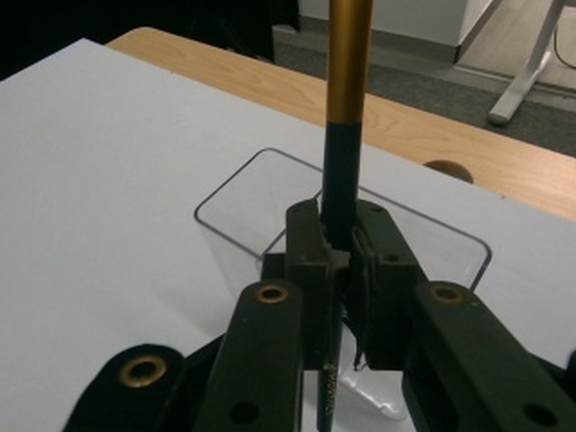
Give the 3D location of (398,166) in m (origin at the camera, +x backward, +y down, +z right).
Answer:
(-0.340, -0.043, 0.097)

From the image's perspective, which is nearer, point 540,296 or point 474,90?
point 540,296

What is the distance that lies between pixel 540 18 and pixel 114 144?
6.370ft

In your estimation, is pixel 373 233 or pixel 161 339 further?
pixel 161 339

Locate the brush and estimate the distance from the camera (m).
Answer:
(344, 135), 0.086 m

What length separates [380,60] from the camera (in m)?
1.611

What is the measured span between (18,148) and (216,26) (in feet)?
3.973

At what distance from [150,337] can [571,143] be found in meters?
1.397

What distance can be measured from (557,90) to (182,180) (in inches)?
59.66

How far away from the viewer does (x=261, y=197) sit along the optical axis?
0.752 feet

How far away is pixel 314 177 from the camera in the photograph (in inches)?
8.21

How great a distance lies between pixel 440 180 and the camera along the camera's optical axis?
324mm

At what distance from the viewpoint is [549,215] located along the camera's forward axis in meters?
0.289

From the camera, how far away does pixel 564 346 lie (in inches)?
9.05

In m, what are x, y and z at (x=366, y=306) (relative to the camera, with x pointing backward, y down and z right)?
(-0.079, 0.018, 0.016)

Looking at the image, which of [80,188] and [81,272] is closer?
[81,272]

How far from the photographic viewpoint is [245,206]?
0.222 m

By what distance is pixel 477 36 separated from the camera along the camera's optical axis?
5.277 feet
